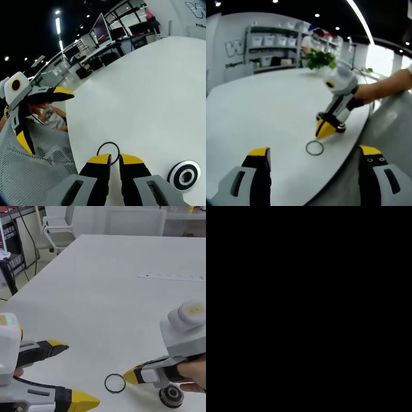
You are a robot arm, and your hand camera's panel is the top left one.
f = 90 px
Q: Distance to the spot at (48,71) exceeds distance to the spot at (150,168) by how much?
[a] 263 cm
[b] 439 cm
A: b
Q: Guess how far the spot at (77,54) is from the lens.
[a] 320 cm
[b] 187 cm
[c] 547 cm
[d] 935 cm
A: a
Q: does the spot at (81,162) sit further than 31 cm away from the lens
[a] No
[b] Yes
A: a
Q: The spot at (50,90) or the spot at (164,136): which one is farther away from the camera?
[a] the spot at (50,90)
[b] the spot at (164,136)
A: a
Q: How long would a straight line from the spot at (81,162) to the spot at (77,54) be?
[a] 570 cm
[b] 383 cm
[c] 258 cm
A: b
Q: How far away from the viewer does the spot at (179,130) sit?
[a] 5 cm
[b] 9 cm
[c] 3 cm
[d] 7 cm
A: b
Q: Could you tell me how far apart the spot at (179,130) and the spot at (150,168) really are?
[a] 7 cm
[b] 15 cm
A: a
